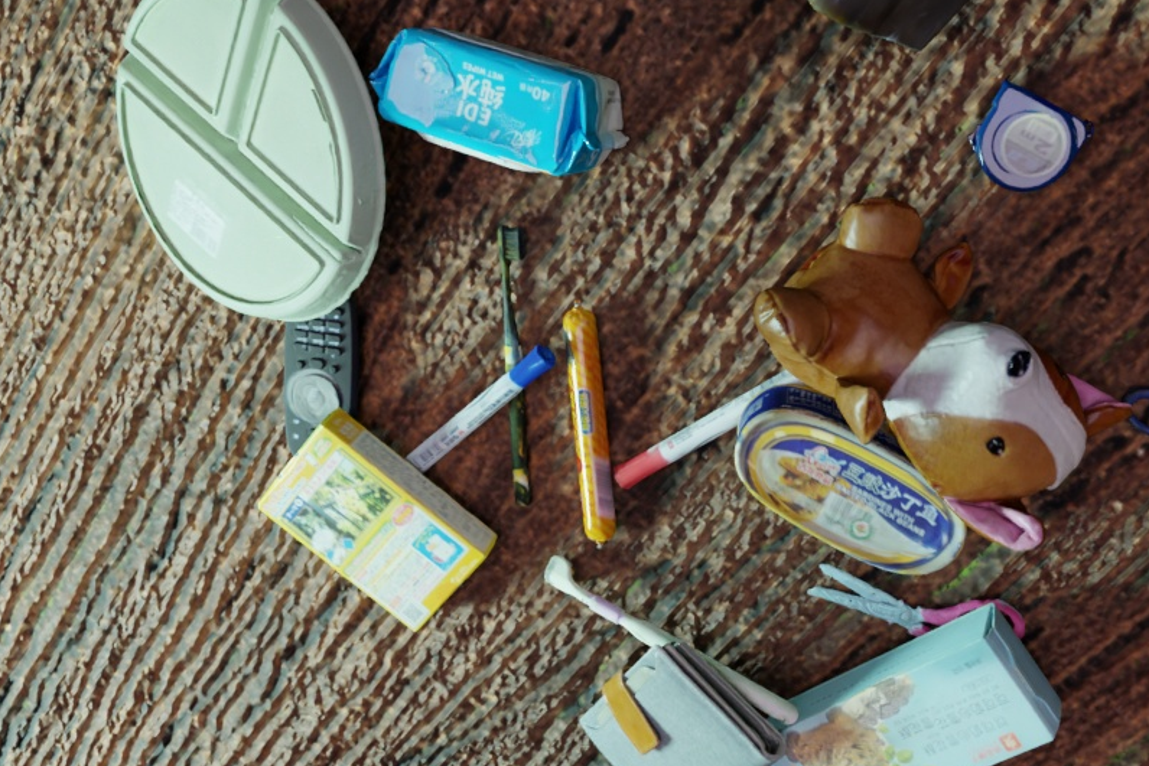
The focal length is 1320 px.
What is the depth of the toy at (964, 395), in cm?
72.9
